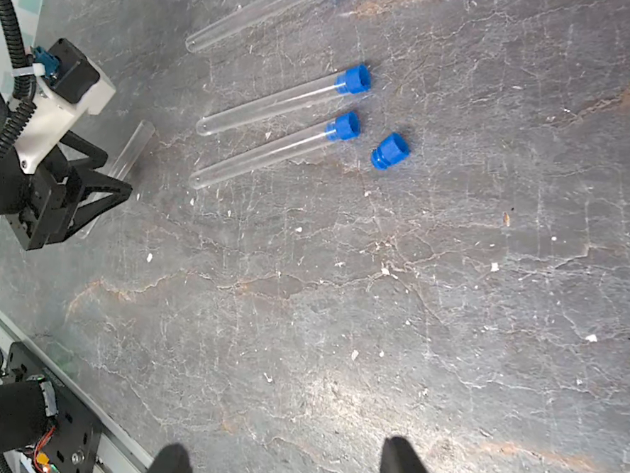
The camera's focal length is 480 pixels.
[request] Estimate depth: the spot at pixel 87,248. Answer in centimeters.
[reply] It's about 49.9 cm away.
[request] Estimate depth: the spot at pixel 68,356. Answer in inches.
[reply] 20.0 in from the camera.
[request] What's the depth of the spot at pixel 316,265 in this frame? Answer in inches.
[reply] Approximately 13.2 in.
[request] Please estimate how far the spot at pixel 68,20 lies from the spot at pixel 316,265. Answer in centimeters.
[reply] Estimated: 47.0 cm.
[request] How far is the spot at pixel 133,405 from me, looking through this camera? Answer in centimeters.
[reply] 43.9 cm.
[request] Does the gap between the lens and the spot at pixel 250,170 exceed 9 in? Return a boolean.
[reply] True
